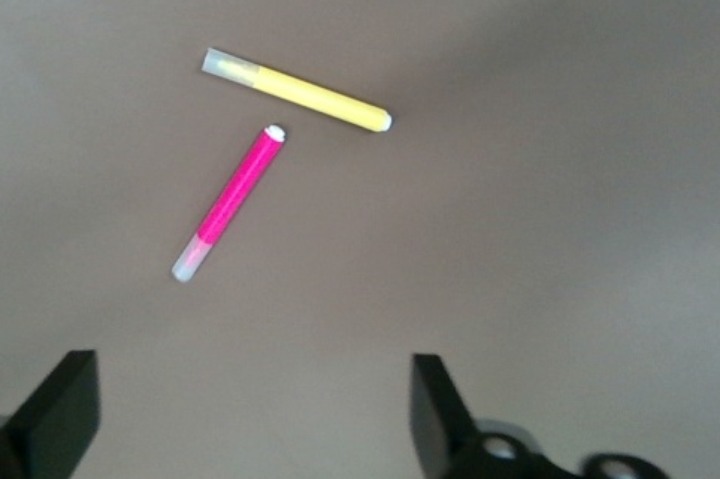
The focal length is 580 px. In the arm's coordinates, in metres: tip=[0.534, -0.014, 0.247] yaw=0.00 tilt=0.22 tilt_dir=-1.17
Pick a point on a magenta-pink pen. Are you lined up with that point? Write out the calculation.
Magenta-pink pen: pixel (269, 141)
Going straight down, the gripper lands at: (246, 134)
Error right in the picture ~ 0.016 m
Error up in the picture ~ -0.004 m
Picture right, in the arm's axes = (cos(yaw), sin(yaw)) = (cos(0.00), sin(0.00)) = (1.000, 0.000)
Picture up, in the arm's axes = (-sin(yaw), cos(yaw)) = (0.000, 1.000)
Move = error right * picture right + error up * picture up = 0.016 * (1.000, 0.000) + (-0.004) * (0.000, 1.000) = (0.016, -0.004) m
Target = tip + move = (0.534, -0.014) + (0.016, -0.004) = (0.550, -0.018) m
Length of the move = sqrt(0.016**2 + (-0.004)**2) = 0.016 m
Lined up (within 0.02 m)? 0.016 < 0.02, so yes
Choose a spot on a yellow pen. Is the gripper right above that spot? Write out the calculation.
Yellow pen: pixel (220, 63)
Going straight down, the gripper lands at: (246, 134)
Error right in the picture ~ -0.015 m
Error up in the picture ~ 0.051 m
Picture right, in the arm's axes = (cos(yaw), sin(yaw)) = (cos(0.00), sin(0.00)) = (1.000, 0.000)
Picture up, in the arm's axes = (-sin(yaw), cos(yaw)) = (0.000, 1.000)
Move = error right * picture right + error up * picture up = -0.015 * (1.000, 0.000) + 0.051 * (0.000, 1.000) = (-0.015, 0.051) m
Target = tip + move = (0.534, -0.014) + (-0.015, 0.051) = (0.519, 0.037) m
Length of the move = sqrt((-0.015)**2 + 0.051**2) = 0.053 m
Lined up (within 0.02 m)? 0.053 >= 0.02, so no
